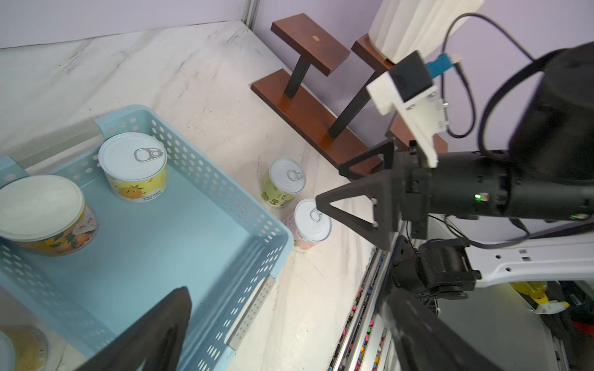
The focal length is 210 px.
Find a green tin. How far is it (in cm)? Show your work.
Location: (284, 183)
Edges: (266, 173), (298, 192)
Span in pixels = √((298 - 266)² + (192 - 173)²) = 37 px
Physical span ≈ 6.7 cm
Distance from the camera = focal length × physical span / span in pixels = 210 × 6.7 / 37 = 38.0 cm
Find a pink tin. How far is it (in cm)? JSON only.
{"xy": [312, 225], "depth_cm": 36.0}
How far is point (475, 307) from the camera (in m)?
0.522
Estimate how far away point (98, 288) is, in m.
0.253
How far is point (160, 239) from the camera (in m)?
0.305
